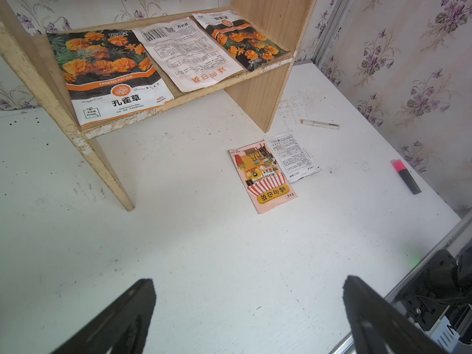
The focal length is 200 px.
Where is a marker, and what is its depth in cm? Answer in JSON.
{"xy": [323, 124], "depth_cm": 63.7}
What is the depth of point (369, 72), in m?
0.732
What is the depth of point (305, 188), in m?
0.509
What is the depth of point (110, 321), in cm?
6.6
